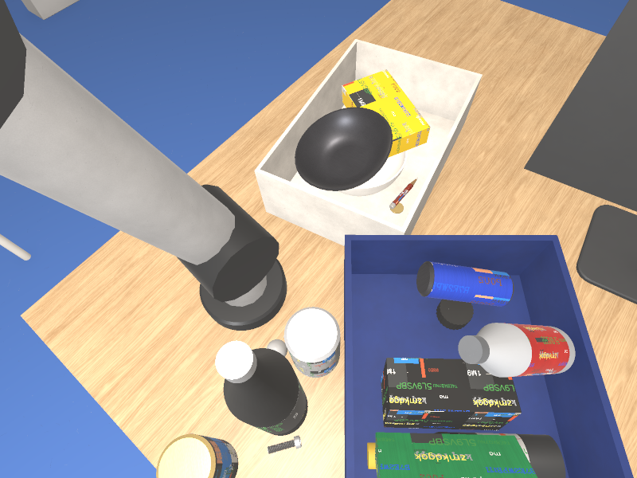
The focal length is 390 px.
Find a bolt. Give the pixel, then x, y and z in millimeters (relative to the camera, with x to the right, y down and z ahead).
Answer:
[285,445], at (-45, 282, 536)

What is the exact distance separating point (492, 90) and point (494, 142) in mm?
156

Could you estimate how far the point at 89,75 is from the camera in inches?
76.82

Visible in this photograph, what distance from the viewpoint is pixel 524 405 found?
555 millimetres

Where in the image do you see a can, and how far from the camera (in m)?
[464, 284], 0.564 m

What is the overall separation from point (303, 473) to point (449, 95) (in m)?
0.715

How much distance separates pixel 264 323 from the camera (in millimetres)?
626

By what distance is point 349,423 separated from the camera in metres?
0.448

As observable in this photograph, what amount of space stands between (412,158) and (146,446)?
26.30 inches

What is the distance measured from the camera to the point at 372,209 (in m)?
0.730

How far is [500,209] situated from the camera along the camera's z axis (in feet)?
2.365

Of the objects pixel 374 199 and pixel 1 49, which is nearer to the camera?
pixel 1 49

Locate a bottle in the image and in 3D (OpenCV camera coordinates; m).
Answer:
[261, 388], at (-0.052, 0.137, 0.360)

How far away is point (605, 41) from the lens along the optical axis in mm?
443

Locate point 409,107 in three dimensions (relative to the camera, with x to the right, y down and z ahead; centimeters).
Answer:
(16.2, -23.3, 69.8)

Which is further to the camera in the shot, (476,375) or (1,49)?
(476,375)

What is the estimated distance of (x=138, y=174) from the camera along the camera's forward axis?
31.0cm

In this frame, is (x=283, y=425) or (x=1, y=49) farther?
(x=283, y=425)

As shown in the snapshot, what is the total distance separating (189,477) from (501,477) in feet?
1.085

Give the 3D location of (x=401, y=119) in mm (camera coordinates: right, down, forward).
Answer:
(146, -210, 688)
